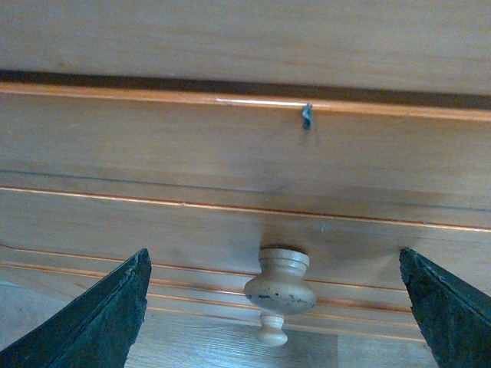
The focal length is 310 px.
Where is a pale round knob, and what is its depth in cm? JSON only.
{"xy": [279, 285], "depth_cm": 9.4}
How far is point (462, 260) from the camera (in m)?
0.099
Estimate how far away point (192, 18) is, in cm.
4.4
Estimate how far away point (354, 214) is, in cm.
7.9
